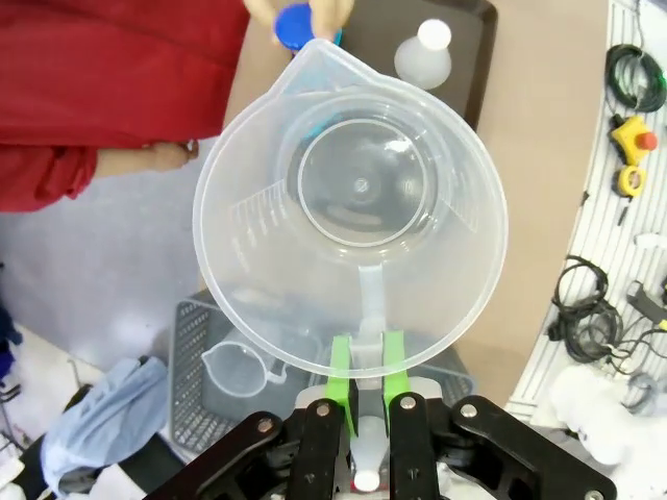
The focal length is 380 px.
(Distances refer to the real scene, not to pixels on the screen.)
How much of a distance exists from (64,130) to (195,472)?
1.650ft

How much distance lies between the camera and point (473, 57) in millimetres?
498

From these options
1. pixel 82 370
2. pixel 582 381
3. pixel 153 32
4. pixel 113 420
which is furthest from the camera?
pixel 82 370

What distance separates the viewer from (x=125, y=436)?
4.000 feet

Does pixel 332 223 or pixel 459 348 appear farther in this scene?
pixel 459 348

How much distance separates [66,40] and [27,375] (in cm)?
284.5

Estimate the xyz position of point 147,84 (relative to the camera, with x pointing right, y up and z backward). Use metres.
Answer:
(-0.271, 0.246, -0.458)

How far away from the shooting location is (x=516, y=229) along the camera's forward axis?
556 millimetres

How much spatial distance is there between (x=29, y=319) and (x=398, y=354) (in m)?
2.712

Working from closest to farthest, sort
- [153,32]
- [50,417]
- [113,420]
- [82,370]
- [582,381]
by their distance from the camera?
[153,32] < [582,381] < [113,420] < [82,370] < [50,417]

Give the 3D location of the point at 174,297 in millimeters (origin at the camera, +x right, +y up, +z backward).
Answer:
(-770, -196, -1683)

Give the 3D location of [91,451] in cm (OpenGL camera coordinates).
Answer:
(-93.3, -74.3, -108.5)

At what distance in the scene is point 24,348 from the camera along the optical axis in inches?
76.91

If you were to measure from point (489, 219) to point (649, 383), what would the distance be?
40.15 inches

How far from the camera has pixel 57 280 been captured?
1764mm

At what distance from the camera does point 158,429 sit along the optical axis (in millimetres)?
1405

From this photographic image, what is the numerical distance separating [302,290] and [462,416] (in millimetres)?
86

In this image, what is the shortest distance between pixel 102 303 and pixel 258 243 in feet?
6.657

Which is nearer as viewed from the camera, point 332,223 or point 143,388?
point 332,223

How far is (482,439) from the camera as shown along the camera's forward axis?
85mm

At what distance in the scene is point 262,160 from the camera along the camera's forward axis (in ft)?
0.456

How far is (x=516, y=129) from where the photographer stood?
0.520m
